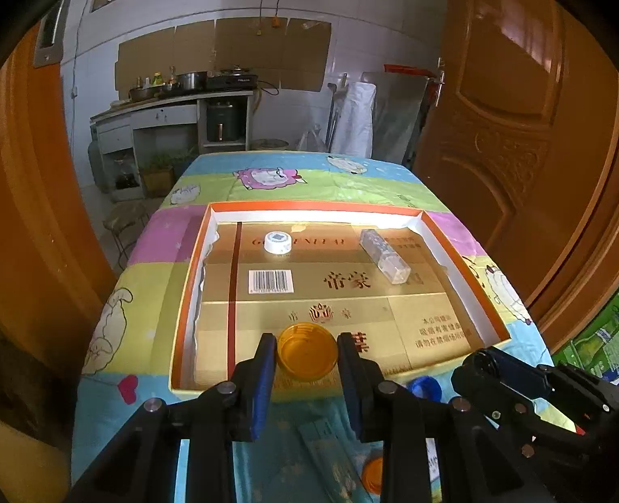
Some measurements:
**Camera-to-surface at [272, 487] range?**
0.104 metres

**I want to know how far the orange cap near [308, 351] is from the camera.**
0.112 metres

**Q: distance between the surface at [244, 417] and the orange cap near [308, 351]?**
0.052 metres

